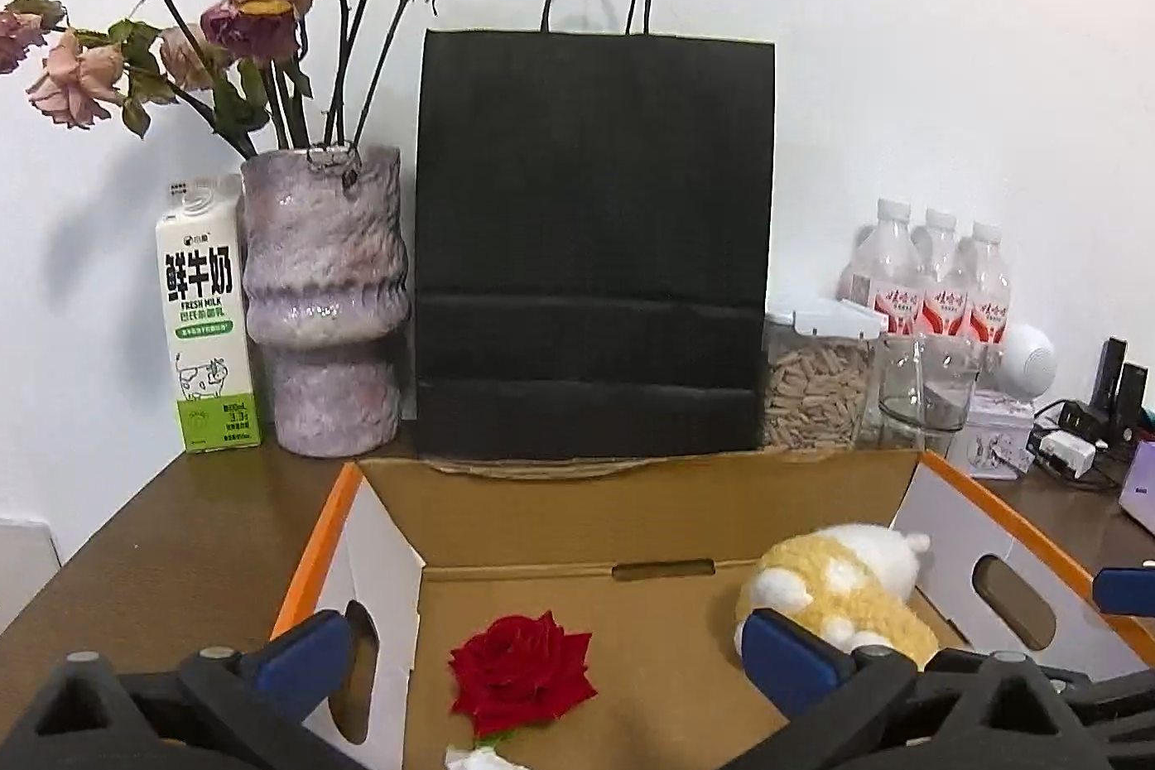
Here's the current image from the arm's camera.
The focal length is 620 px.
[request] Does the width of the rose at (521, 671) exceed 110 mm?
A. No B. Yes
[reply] A. No
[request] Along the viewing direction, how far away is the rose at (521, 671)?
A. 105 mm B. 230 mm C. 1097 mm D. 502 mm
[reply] B. 230 mm
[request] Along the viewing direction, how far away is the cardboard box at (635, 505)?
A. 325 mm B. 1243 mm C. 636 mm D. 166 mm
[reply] A. 325 mm
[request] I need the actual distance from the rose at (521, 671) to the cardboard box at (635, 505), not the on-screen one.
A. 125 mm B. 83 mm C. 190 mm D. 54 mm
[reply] A. 125 mm
